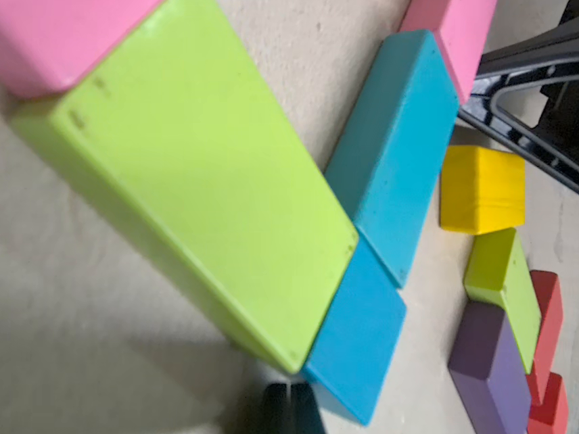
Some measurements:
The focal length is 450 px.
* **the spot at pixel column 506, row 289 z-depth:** 17.2 cm
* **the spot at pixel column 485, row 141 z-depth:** 18.1 cm
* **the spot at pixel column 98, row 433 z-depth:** 6.7 cm
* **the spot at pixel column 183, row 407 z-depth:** 7.8 cm
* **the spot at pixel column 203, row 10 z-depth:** 6.0 cm
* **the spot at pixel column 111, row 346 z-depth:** 6.7 cm
